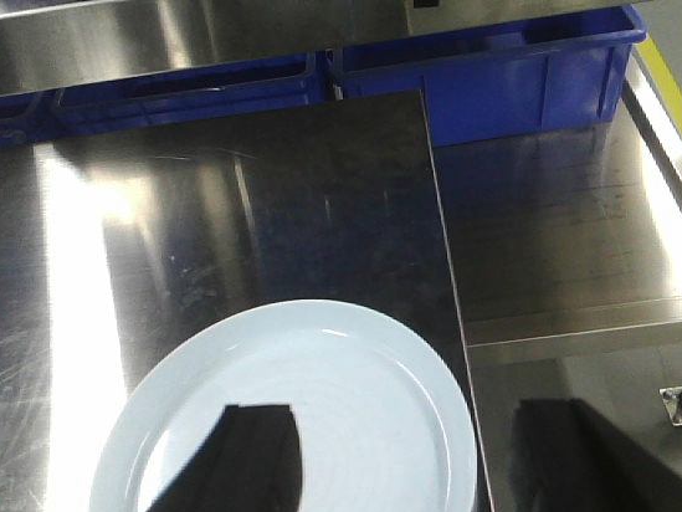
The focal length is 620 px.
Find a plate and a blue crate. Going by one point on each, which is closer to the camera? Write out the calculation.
Plate: pixel (375, 400), depth ≈ 32.1 cm
Blue crate: pixel (287, 81), depth ≈ 87.7 cm
Depths: 32.1 < 87.7
Answer: plate
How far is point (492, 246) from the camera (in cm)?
94.9
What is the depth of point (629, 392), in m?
1.143
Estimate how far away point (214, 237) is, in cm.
41.8
